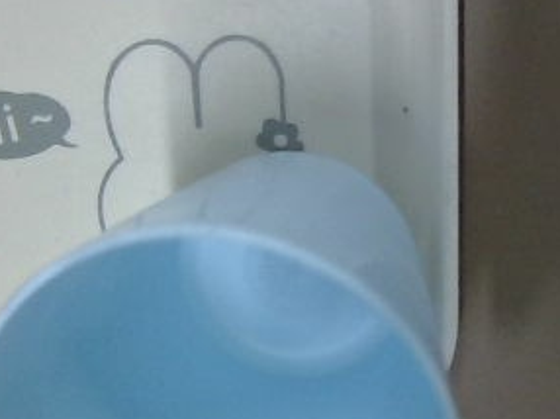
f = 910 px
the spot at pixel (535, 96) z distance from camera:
20.1cm
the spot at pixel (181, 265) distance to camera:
21.2cm
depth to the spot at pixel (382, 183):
21.0cm
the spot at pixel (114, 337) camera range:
18.5cm
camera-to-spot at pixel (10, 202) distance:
22.6cm
